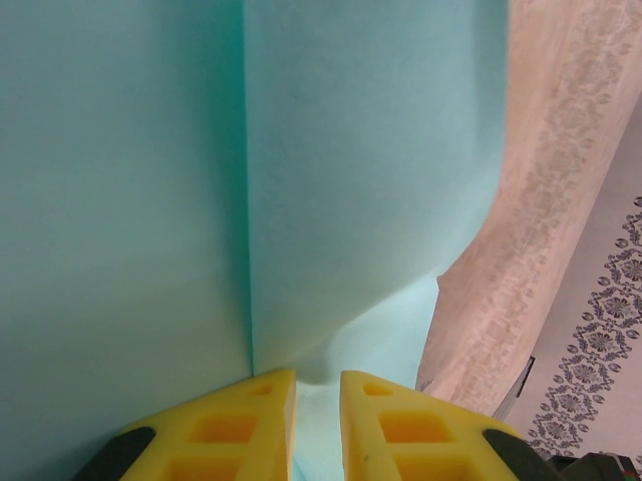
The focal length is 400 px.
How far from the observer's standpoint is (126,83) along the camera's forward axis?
0.047 metres

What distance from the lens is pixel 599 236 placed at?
54.9 centimetres

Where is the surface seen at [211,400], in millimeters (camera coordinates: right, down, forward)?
(-19, 29, 74)

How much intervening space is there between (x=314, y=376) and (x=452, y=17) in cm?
9.4

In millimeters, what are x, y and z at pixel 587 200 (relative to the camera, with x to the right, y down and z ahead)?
(304, -48, 435)

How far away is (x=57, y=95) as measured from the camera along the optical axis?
42 millimetres

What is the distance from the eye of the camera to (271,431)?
0.063 meters

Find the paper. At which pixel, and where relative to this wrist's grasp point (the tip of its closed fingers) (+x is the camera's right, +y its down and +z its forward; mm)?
(361, 180), offset (10, -48, -4)

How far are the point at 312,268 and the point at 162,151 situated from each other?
0.146 ft

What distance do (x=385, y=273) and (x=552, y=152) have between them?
0.171 m

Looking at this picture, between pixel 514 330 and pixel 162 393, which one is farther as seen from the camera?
pixel 514 330

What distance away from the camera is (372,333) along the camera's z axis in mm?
121

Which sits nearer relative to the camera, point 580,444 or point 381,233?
point 381,233

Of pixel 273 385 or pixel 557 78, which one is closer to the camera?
pixel 273 385

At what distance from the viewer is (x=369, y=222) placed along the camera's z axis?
0.319ft

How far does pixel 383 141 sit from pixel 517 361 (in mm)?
477

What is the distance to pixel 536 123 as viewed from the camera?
17.9 cm

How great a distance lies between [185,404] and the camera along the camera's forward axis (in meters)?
0.072
